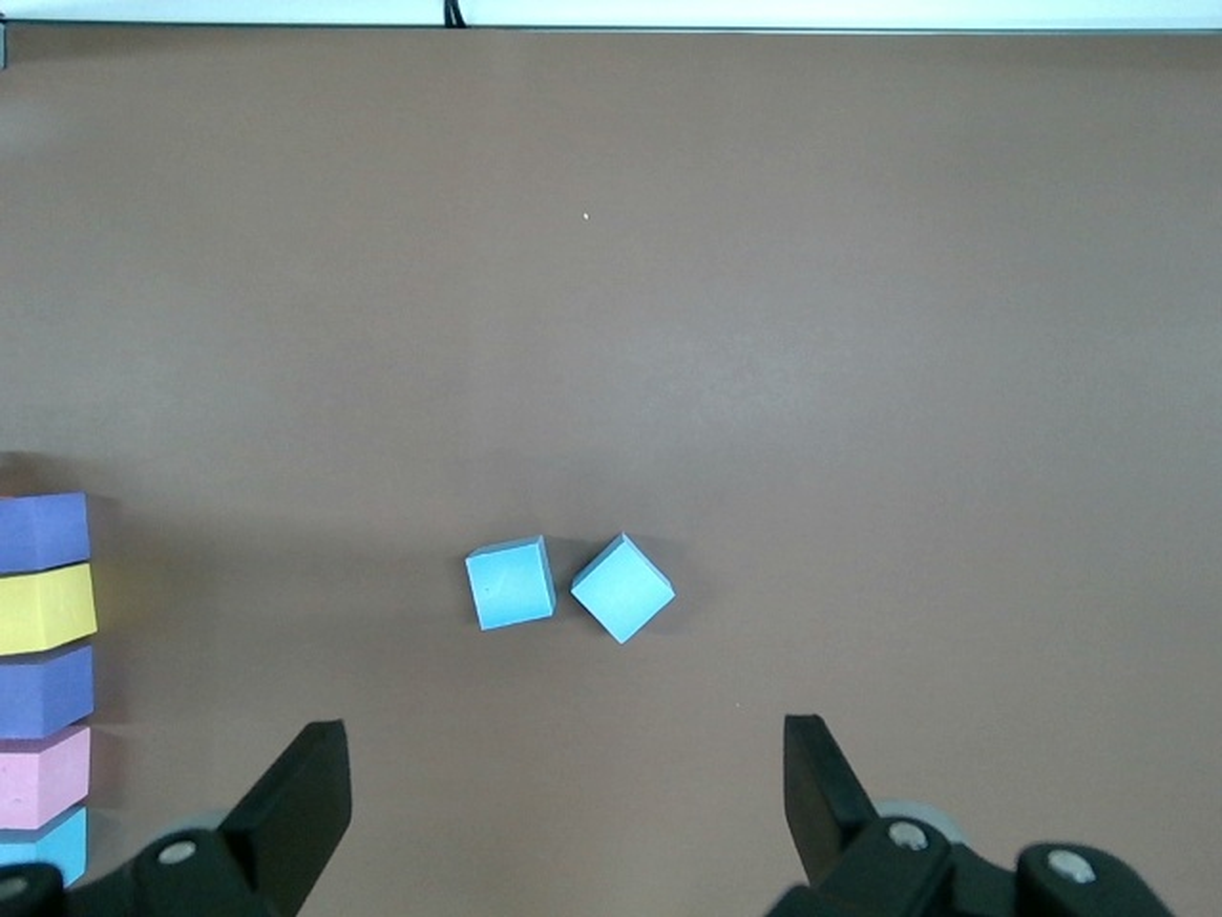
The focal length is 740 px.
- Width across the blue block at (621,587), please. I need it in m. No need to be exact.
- 0.07 meters
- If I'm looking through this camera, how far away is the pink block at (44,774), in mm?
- 598 millimeters
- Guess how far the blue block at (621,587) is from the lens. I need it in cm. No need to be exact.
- 60 centimeters
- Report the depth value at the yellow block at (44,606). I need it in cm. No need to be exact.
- 60 centimeters
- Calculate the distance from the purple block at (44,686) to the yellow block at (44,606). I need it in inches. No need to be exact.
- 3 inches
